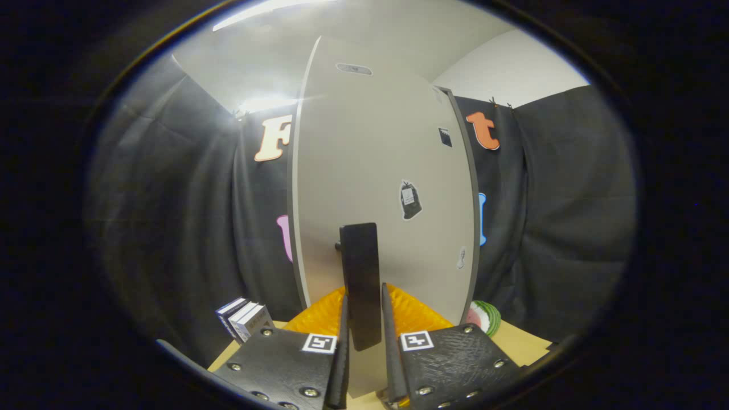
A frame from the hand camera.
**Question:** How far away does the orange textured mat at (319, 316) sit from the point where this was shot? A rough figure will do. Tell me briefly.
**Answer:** Looks like 9 cm.

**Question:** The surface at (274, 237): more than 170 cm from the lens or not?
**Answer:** No

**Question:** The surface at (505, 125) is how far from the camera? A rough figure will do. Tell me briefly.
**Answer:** About 76 cm from the camera.

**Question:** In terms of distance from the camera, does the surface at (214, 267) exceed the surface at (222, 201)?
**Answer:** No

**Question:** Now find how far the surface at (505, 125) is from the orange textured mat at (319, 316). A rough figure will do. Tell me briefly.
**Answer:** Close to 125 cm.

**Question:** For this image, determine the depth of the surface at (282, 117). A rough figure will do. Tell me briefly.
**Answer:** Approximately 83 cm.

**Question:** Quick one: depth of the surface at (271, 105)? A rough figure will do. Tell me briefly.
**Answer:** Roughly 88 cm.

